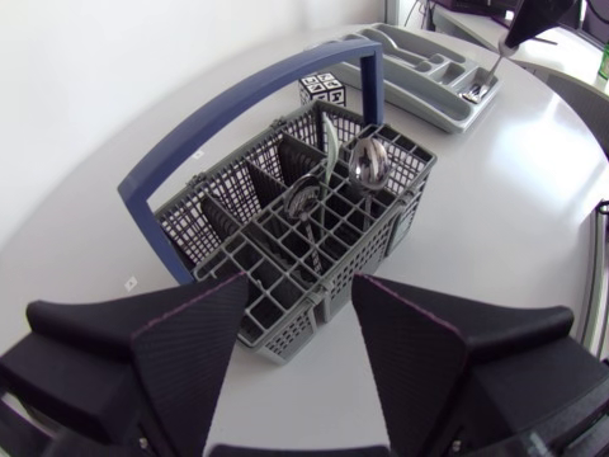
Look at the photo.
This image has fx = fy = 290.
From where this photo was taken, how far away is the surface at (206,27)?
55.6 centimeters
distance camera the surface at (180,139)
12.4 centimeters
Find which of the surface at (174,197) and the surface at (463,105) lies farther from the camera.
the surface at (463,105)
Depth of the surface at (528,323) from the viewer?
3.9 centimeters
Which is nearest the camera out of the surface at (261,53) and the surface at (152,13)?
the surface at (152,13)
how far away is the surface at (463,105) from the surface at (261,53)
52.4 centimeters
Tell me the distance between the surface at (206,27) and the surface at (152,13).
15.5 centimeters
